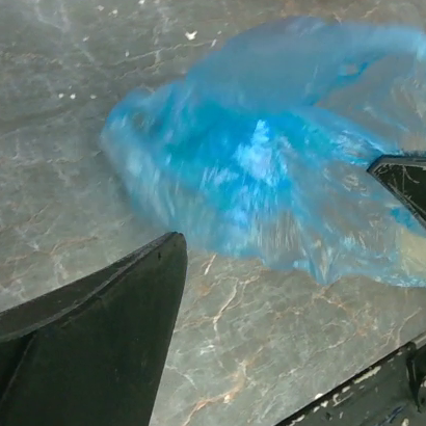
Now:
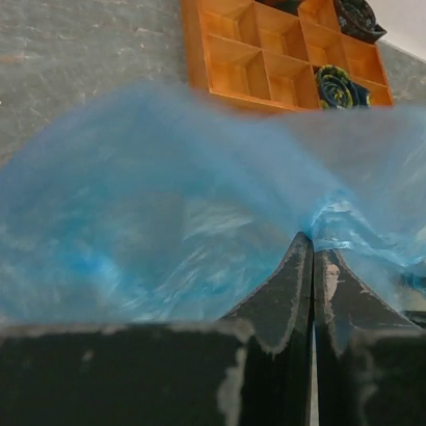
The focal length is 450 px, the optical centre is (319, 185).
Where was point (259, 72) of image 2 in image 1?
out of view
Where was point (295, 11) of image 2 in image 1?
out of view
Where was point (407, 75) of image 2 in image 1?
out of view
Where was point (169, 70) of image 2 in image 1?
out of view
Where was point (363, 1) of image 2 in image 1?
out of view
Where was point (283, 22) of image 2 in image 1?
out of view
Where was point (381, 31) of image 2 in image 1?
out of view
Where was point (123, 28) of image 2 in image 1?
out of view
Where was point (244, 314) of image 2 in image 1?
on the gripper
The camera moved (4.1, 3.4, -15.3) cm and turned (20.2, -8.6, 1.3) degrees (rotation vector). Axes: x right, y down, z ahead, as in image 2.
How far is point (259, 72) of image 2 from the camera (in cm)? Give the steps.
In image 1: out of view, so can't triangulate
Depth ≈ 61.4 cm
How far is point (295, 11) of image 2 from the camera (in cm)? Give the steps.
In image 1: out of view, so can't triangulate
Depth ≈ 68.2 cm
